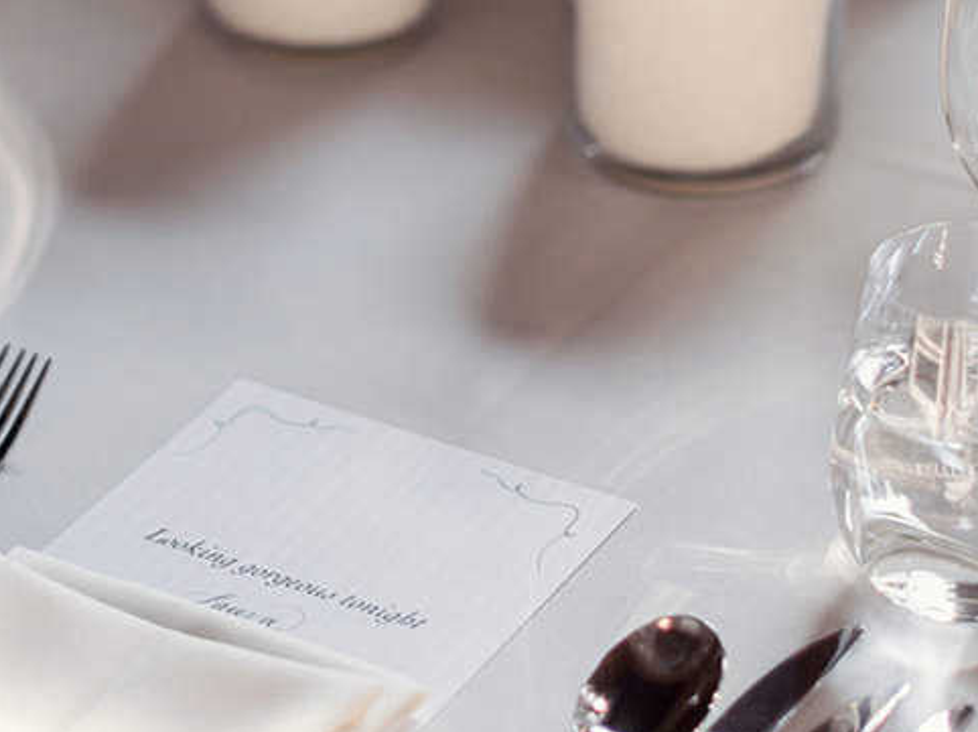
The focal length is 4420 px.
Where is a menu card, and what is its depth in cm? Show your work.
Location: (345, 536)
Opposite edges: (78, 518), (581, 564)
Size in the image = √((581 - 78)² + (564 - 518)²) = 505 px
Actual size ≈ 13.6 cm
Depth = focal length × actual size / size in the image = 4420 × 13.6 / 505 = 119.0 cm
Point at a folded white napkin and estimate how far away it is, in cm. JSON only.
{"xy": [100, 728], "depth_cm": 110.1}
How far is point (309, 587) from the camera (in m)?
1.169
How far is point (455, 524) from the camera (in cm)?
119.1
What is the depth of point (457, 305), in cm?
129.0
